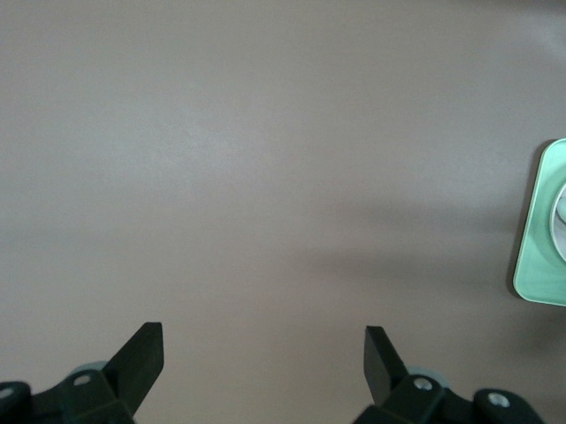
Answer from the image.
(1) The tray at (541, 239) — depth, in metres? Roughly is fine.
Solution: Somewhere near 0.55 m.
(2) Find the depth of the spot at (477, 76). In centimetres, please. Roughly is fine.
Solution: It's about 53 cm away.
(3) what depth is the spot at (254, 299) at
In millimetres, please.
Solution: Its depth is about 579 mm.
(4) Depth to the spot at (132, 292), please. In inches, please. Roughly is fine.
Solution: It's roughly 23 in from the lens.
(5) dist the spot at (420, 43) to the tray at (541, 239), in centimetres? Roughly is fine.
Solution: Roughly 37 cm.
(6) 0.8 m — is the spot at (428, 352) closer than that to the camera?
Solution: Yes
